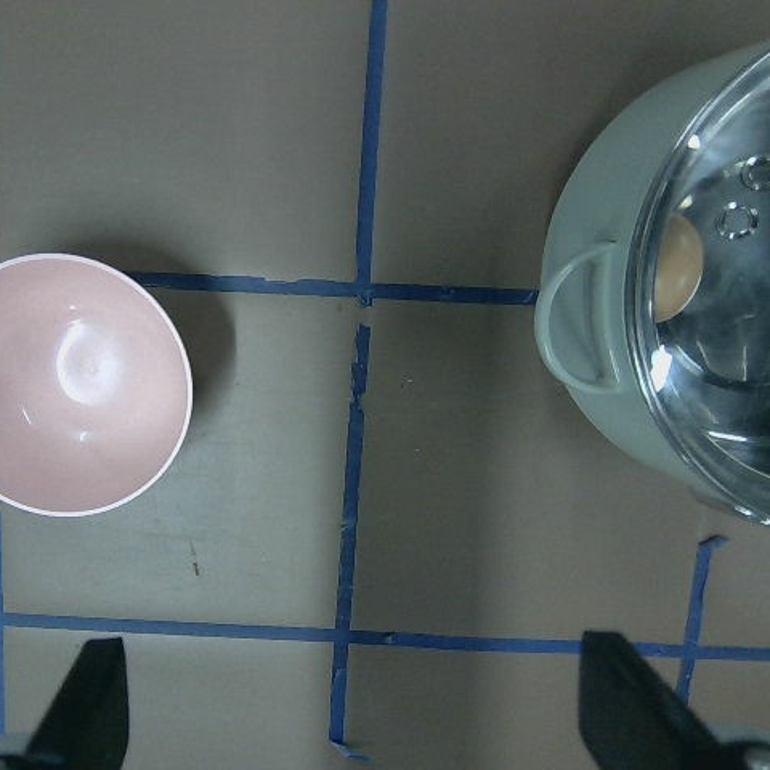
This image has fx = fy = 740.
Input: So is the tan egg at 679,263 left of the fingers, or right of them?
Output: My answer: right.
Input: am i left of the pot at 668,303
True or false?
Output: True.
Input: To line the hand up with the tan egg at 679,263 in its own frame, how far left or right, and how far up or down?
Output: Go 19.0 cm right and 9.6 cm up.
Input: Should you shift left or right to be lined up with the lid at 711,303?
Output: Right, as far as I can tell.
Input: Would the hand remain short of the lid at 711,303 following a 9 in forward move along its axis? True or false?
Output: True.
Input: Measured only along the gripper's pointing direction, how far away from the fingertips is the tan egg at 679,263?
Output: The tan egg at 679,263 is 24.4 cm ahead.
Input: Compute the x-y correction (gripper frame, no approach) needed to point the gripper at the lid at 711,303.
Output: Move 22.9 cm right and 7.5 cm up.
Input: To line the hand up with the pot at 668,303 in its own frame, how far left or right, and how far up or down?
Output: Shift 18.6 cm right and 7.5 cm up.
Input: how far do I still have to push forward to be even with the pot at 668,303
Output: Around 24.6 cm to go.
